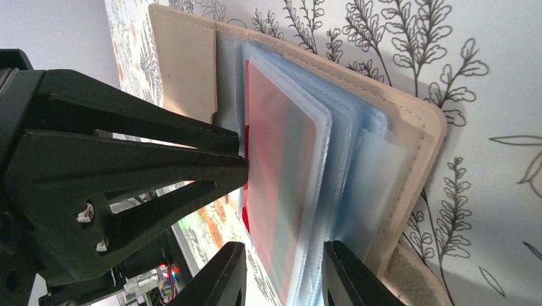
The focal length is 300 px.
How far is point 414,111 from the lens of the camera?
0.217ft

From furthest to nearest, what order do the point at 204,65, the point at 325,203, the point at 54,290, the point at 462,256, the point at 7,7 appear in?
1. the point at 7,7
2. the point at 54,290
3. the point at 204,65
4. the point at 325,203
5. the point at 462,256

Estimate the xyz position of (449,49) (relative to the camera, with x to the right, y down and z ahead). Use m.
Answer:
(0.036, -0.021, 0.059)

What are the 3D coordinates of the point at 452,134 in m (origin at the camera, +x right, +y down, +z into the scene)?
(0.039, -0.004, 0.062)

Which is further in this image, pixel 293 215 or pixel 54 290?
pixel 54 290

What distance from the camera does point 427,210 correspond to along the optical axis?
72 mm

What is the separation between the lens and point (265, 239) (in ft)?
0.420

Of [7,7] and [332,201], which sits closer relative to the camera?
[332,201]

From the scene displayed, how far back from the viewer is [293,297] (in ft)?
0.370

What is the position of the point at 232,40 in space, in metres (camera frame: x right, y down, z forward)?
(-0.016, -0.046, 0.124)

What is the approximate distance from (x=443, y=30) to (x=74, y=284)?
424 mm

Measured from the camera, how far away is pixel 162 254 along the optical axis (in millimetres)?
417

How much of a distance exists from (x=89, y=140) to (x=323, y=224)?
8.0 centimetres

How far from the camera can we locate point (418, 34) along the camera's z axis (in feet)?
0.207

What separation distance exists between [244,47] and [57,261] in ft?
0.346

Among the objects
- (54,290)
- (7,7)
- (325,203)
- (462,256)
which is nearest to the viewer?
(462,256)

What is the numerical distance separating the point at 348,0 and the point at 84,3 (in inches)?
20.82

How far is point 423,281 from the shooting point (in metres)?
0.079

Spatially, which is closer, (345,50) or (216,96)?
(345,50)

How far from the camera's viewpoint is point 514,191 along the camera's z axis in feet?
0.181

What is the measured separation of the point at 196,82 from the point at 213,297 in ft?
0.381

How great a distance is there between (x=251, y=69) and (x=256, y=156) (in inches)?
1.36

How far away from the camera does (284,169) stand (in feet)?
0.329
